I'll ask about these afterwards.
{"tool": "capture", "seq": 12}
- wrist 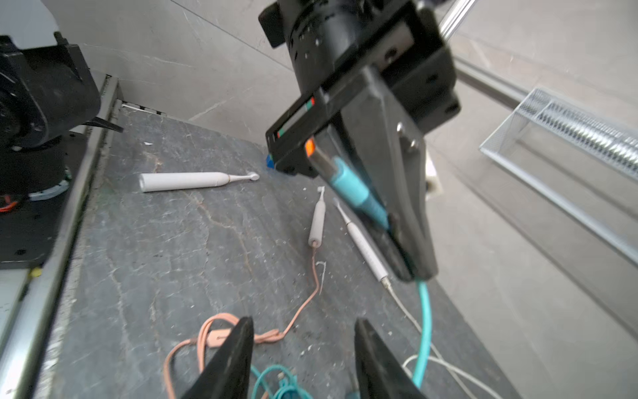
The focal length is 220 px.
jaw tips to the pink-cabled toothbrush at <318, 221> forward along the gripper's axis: 0.327 metres
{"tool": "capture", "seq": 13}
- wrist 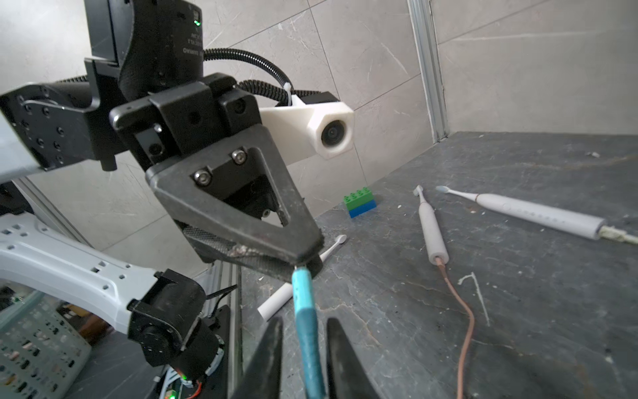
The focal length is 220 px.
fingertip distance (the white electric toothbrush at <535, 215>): 0.368 metres
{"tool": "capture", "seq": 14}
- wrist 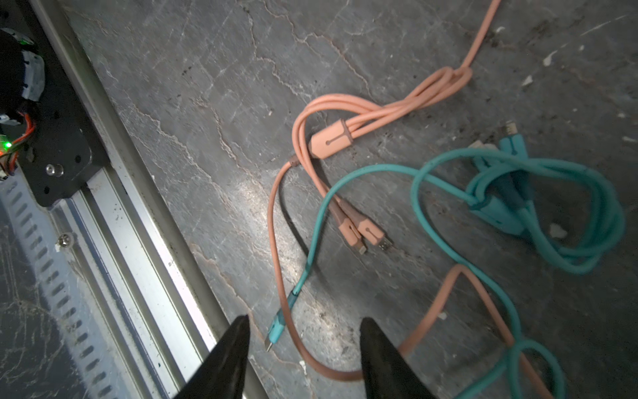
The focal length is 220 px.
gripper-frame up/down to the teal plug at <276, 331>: 0.044 metres down
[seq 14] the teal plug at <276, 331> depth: 0.141 metres
